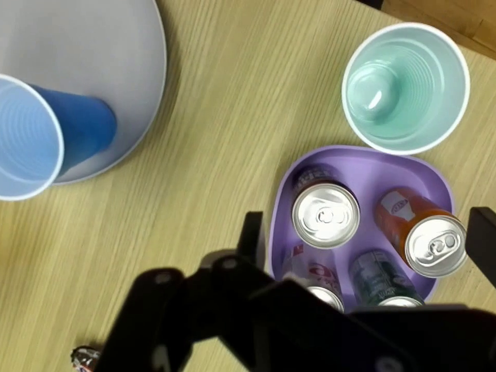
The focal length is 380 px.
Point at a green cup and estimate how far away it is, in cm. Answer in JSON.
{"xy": [405, 80], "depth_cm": 37.2}
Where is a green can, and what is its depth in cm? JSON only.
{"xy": [382, 284], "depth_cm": 36.2}
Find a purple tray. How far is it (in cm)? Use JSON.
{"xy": [375, 171], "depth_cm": 40.5}
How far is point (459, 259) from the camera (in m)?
0.312
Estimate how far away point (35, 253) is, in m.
0.422
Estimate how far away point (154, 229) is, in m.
0.417
